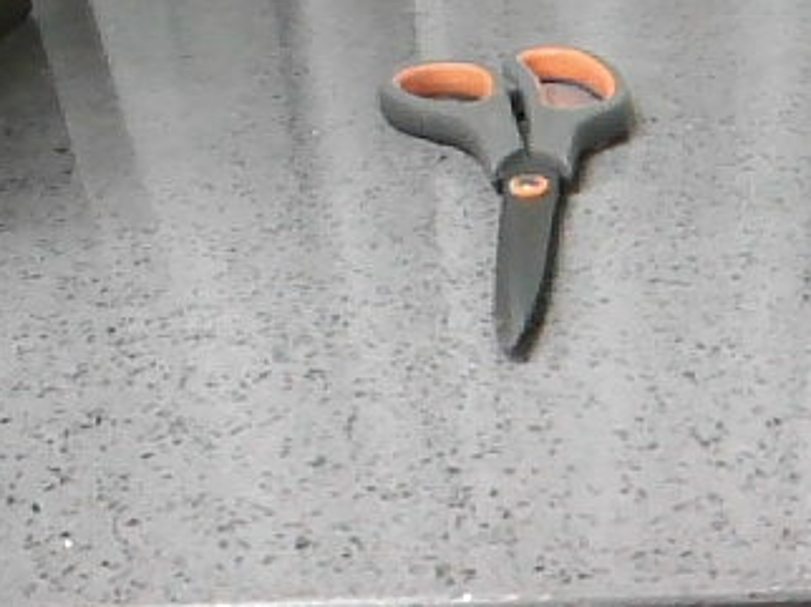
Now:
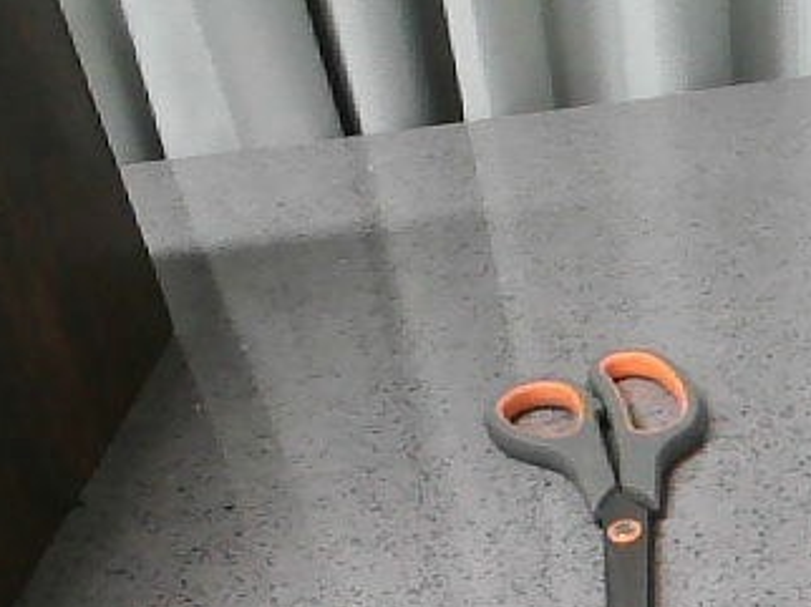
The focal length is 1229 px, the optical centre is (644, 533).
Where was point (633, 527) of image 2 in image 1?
[539, 181]
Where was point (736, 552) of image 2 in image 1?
[657, 224]
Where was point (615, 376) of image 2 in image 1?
[535, 70]
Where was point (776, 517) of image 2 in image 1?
[706, 200]
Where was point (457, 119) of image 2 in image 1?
out of view
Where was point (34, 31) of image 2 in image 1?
out of view
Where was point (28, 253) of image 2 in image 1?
out of view
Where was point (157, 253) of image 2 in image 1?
out of view
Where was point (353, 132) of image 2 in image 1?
out of view
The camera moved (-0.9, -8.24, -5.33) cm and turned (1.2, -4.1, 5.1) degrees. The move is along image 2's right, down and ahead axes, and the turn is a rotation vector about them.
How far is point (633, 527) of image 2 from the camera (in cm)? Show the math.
Same point in image 1: (539, 181)
Lens distortion: small
Without the rotation = (539, 181) rotated by (-1.2, 4.1, -5.1) degrees = (598, 217)
Disparity in y = 217 − 527 = -310 px
Pixels from centre = 217 − 533 = -316 px
Depth = (focal length × move down − pixels from centre × move ahead) ÷ disparity = (1229 × (-8.24) − (-316) × (-5.33)) ÷ (-310) = (-10126.96 − 1684.28) ÷ (-310) = -11811.24 ÷ (-310) = 38.1 cm
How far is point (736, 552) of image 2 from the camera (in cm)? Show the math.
Same point in image 1: (657, 224)
Lens distortion: small
Without the rotation = (657, 224) rotated by (-1.2, 4.1, -5.1) degrees = (718, 247)
Disparity in y = 247 − 552 = -305 px
Pixels from centre = 247 − 533 = -286 px
Depth = (focal length × move down − pixels from centre × move ahead) ÷ disparity = (1229 × (-8.24) − (-286) × (-5.33)) ÷ (-305) = (-10126.96 − 1524.38) ÷ (-305) = -11651.34 ÷ (-305) = 38.2 cm
